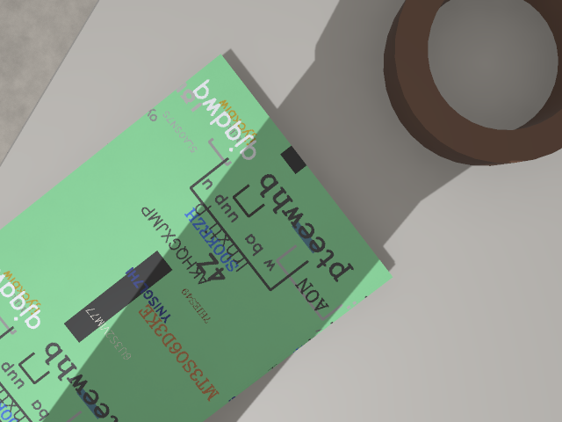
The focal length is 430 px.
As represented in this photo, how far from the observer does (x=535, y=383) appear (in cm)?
23.5

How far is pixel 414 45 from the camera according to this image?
8.04 inches

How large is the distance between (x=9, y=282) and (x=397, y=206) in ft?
0.68

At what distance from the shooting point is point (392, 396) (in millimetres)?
236

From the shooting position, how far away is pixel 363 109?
0.753 feet

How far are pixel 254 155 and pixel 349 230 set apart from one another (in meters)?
0.06

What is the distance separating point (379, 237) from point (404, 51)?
0.09 m

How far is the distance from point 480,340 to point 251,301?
126 millimetres

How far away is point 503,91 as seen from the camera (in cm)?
22.8

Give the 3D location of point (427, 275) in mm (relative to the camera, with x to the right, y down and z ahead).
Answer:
(79, 35, 233)

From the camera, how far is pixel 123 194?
22.1 centimetres

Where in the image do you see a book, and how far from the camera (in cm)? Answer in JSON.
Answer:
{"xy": [173, 266], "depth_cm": 22.2}

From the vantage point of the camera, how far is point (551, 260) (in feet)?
0.76

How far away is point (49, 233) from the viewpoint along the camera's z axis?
0.22 m

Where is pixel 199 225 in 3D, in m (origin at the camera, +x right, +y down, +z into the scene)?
(-0.041, 0.007, 0.221)
